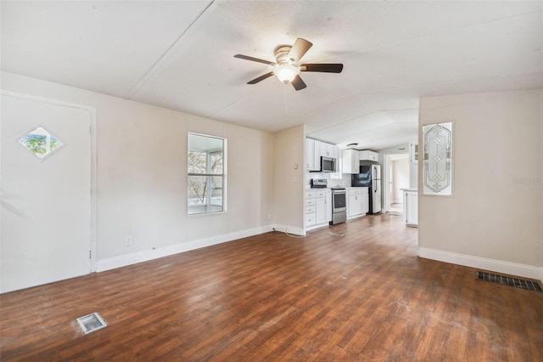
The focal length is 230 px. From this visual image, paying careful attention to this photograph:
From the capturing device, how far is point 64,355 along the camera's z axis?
5.36ft

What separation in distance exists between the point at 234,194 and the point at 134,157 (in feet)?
6.54

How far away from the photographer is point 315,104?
408 cm

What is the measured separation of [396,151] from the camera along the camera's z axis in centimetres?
873

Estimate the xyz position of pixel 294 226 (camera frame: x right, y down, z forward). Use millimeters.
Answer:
(526, 1023, 5289)

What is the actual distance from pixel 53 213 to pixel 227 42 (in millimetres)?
2847

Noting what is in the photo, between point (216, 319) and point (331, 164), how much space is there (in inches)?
219

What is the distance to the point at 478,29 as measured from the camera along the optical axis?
1996 millimetres

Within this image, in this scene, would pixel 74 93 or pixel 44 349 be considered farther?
pixel 74 93

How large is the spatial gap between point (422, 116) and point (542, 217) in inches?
77.2

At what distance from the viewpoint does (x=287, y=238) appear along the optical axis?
4.94 metres

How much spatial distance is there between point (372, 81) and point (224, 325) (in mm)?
3323

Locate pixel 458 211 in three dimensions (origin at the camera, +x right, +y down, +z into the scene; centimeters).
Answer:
(276, 44, 346)

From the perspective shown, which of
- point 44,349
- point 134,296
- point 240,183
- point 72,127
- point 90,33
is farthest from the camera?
point 240,183

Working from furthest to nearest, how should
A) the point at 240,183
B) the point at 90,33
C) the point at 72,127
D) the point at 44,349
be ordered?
the point at 240,183 > the point at 72,127 > the point at 90,33 > the point at 44,349

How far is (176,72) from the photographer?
9.02ft

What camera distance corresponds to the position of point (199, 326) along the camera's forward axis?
6.43 ft

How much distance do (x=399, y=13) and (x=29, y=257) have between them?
4420 mm

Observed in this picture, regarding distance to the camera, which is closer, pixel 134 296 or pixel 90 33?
pixel 90 33

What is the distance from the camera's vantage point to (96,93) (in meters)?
3.11

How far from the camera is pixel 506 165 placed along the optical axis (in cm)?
316

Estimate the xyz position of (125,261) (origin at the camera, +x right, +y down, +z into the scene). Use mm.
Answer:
(-2077, 1145, 3350)

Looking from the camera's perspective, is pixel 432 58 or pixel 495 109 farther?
pixel 495 109
